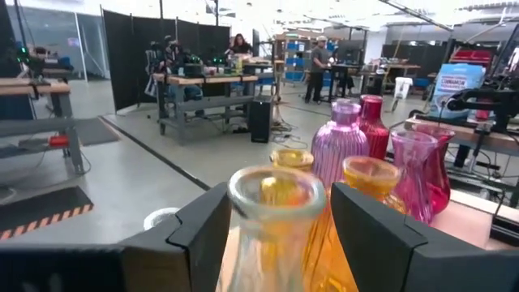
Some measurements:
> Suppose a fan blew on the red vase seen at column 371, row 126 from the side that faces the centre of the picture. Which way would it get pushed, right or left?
right
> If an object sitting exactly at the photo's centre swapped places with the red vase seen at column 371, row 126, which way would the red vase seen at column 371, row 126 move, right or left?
left
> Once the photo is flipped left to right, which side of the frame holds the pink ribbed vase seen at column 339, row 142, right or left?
left
